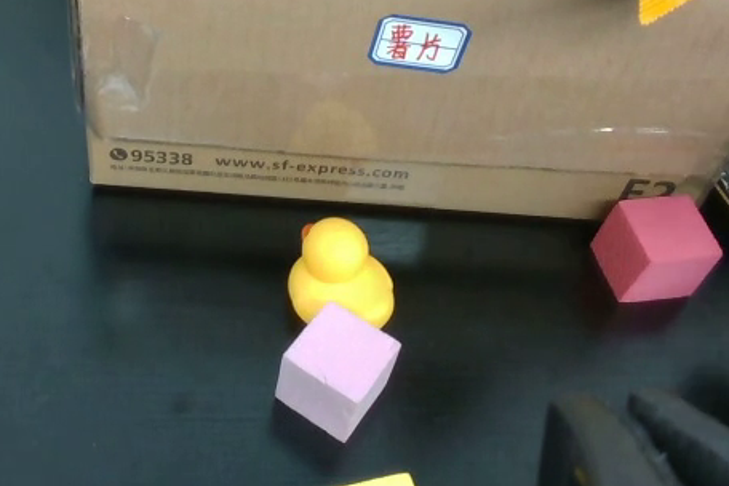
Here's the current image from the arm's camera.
What's the minimum gripper opening that fits around the lilac cube at (336, 366)?
A. 0.4 in
B. 1.6 in
C. 0.8 in
D. 0.2 in
=> B
Report the depth value at the lilac cube at (336, 366).
A. 6.4 in
B. 15.7 in
C. 4.1 in
D. 10.0 in
=> B
Estimate the camera's range to the pink-red cube at (656, 250).
A. 11.2 in
B. 4.4 in
C. 17.8 in
D. 7.0 in
=> C
